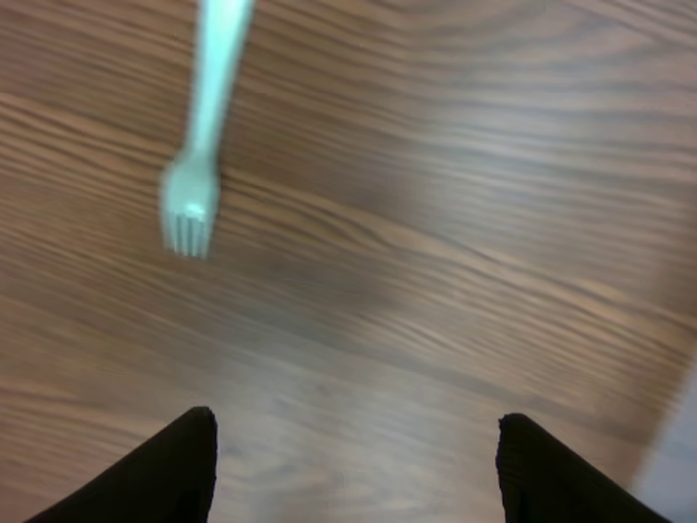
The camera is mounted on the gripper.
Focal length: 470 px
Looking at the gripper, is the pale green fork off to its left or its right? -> For the pale green fork, it's left.
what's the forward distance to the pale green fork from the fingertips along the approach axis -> 16.3 cm or so.
